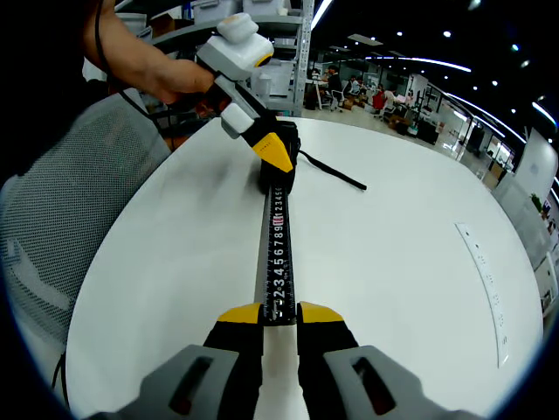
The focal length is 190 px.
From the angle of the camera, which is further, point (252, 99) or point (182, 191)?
point (182, 191)

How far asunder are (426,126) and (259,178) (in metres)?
5.332

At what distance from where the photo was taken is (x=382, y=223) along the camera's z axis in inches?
8.93

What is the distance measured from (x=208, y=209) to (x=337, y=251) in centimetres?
16.4

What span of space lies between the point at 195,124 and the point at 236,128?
151.5 cm

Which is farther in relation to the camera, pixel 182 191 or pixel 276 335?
pixel 182 191

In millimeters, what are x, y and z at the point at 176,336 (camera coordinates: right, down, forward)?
(-90, 103, 113)

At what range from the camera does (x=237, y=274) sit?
0.165 metres

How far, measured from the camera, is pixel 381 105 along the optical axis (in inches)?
153.92

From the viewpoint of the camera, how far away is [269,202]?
0.671ft

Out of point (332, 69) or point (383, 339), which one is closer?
point (383, 339)

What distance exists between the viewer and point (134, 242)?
0.172 metres

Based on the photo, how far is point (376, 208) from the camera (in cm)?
24.8

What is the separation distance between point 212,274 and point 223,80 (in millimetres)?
211

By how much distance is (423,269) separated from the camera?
17.4 centimetres

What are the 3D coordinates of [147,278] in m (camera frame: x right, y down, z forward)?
(-0.141, 0.066, 0.145)

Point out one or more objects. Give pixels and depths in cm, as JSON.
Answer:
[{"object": "black steel blade", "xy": [279, 254], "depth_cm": 14.9}]

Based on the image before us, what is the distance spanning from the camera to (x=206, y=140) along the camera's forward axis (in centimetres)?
38.3
